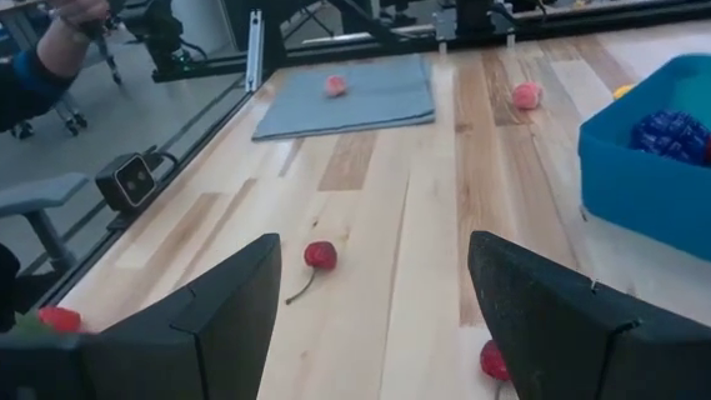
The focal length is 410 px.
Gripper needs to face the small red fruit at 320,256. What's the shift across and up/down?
1in to the left and 4in down
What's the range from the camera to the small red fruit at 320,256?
roughly 12in
